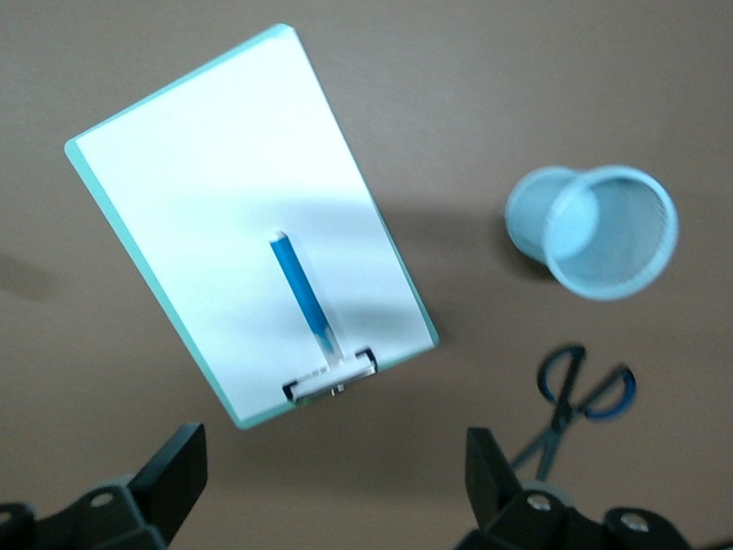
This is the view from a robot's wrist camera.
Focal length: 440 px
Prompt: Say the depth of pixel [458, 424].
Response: Close to 44.7 centimeters.

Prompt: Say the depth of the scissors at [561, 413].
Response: Close to 44.1 centimeters.

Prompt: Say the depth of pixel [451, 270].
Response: Close to 40.8 centimeters.

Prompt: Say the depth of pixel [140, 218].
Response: Close to 39.5 centimeters.

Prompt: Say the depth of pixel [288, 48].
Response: Close to 36.1 centimeters.

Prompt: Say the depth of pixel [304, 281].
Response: Close to 40.0 centimeters.

